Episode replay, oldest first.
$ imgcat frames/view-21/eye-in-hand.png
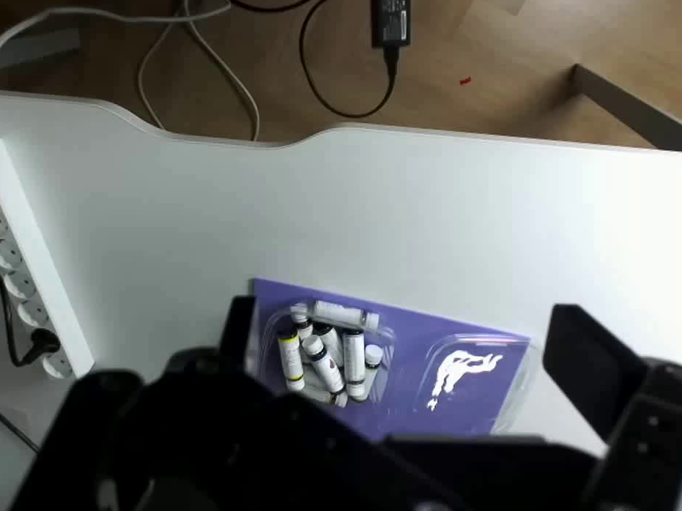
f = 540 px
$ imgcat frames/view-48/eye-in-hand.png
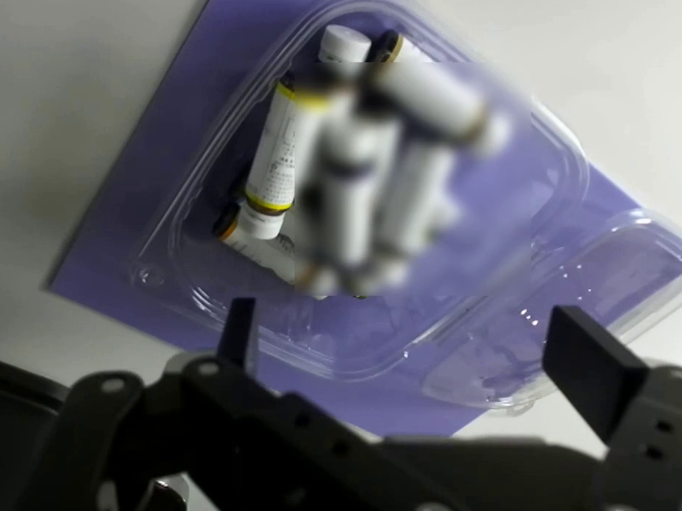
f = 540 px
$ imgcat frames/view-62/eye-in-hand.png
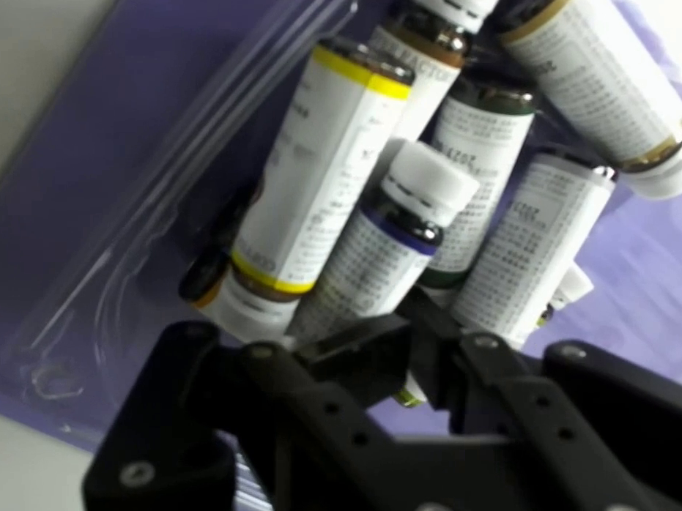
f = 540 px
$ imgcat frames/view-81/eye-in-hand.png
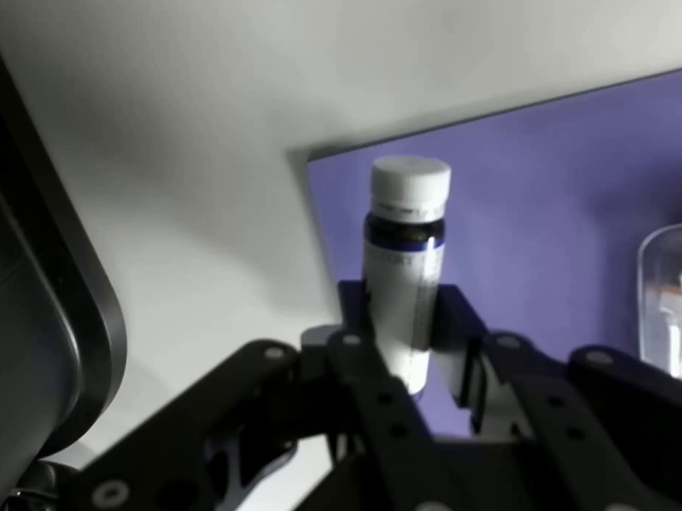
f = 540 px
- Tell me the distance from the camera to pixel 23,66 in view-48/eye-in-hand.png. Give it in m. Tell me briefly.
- Pixel 23,66 in view-48/eye-in-hand.png sits about 0.255 metres away.
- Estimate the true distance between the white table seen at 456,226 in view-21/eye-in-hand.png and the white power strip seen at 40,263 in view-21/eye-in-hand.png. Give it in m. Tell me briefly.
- Around 0.495 metres.
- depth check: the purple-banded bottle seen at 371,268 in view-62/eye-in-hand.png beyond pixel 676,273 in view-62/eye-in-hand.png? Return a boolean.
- False
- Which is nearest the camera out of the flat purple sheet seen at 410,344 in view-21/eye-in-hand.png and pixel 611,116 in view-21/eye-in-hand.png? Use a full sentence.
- The nearer one is the flat purple sheet seen at 410,344 in view-21/eye-in-hand.png.
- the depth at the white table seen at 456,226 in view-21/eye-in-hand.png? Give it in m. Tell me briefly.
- Close to 0.579 metres.
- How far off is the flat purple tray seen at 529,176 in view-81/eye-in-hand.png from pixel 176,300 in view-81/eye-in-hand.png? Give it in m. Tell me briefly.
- roughly 0.141 metres
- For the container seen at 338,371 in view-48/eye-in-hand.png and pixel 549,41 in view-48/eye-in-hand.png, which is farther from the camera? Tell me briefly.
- The container seen at 338,371 in view-48/eye-in-hand.png is deeper.
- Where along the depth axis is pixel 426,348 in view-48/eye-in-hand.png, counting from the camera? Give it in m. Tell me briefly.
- About 0.387 metres.
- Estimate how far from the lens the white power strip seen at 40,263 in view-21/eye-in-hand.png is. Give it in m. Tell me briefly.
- Depth: 0.637 metres.
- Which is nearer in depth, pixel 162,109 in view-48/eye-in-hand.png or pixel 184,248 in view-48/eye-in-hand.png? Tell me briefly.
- Pixel 162,109 in view-48/eye-in-hand.png sits closer.
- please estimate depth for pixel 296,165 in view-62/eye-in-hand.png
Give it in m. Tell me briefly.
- 0.125 metres, roughly.
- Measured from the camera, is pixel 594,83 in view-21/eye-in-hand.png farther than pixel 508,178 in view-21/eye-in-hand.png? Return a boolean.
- True
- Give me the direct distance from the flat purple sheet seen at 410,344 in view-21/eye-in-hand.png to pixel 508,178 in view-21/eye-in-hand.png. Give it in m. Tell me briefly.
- Close to 0.225 metres.
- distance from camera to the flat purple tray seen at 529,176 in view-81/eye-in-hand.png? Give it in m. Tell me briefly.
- Approximately 0.192 metres.
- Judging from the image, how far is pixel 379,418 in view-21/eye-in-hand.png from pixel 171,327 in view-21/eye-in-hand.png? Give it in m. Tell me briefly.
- Straight line: 0.297 metres.
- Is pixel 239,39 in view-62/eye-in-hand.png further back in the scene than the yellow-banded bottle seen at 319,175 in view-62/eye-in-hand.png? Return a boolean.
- True
